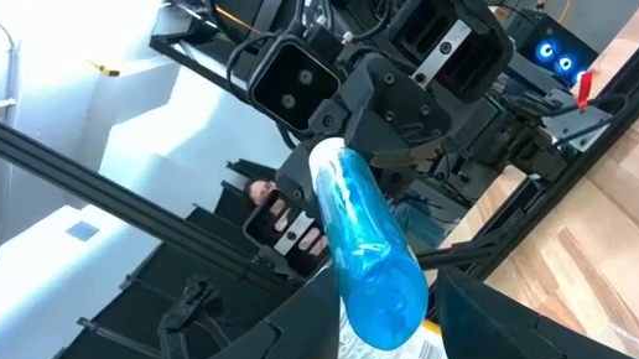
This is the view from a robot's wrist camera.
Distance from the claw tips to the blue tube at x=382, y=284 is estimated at 0.008 metres.
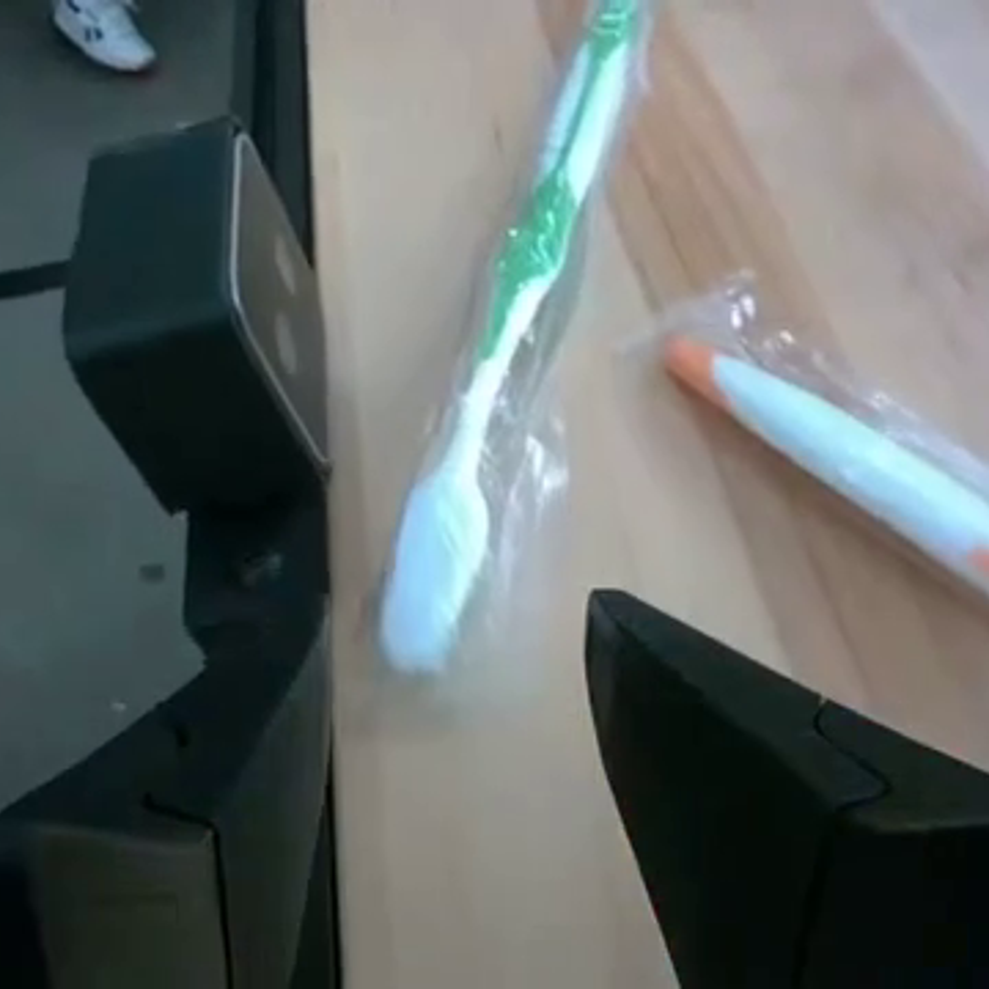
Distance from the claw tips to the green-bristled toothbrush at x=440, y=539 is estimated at 0.040 metres.
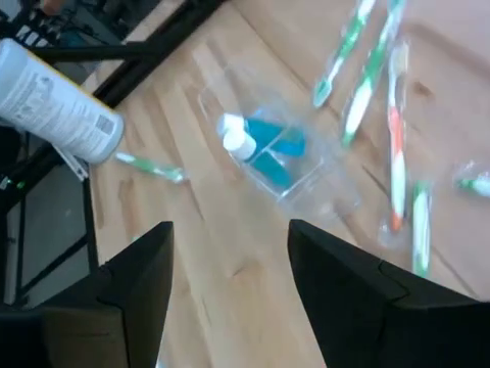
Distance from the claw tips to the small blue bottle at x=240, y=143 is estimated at 0.185 metres.
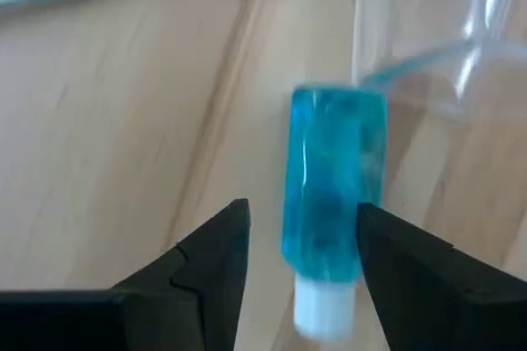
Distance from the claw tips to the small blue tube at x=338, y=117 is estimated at 0.034 metres.
